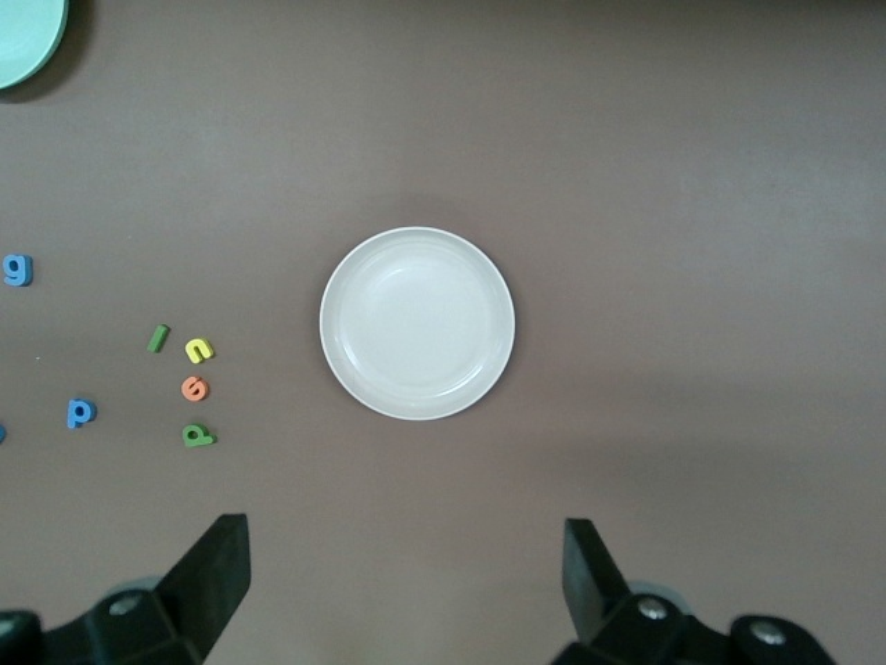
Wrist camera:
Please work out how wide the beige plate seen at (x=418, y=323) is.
Somewhere near 200 millimeters.
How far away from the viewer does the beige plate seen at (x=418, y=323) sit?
Approximately 563 millimeters.
